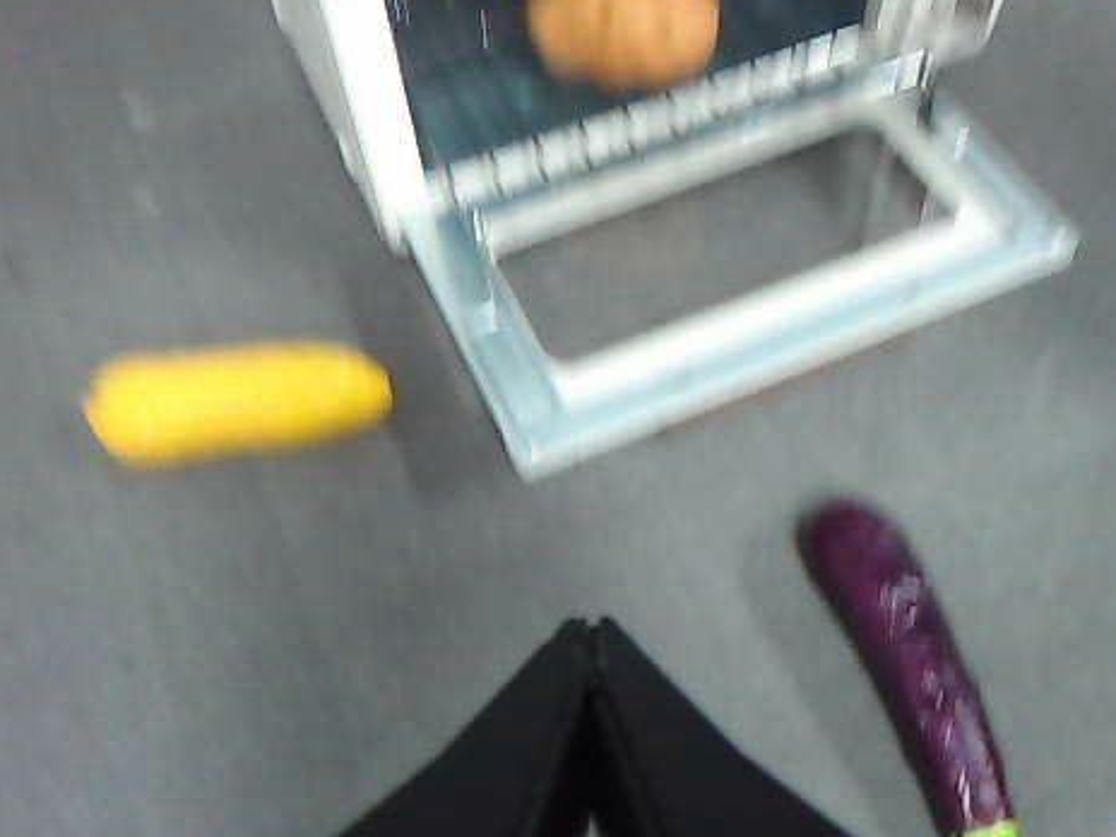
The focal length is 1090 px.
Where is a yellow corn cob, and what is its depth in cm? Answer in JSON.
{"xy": [277, 395], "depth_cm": 50.3}
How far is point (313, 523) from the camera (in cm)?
51.0
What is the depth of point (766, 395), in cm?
53.7
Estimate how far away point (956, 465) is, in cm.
51.8
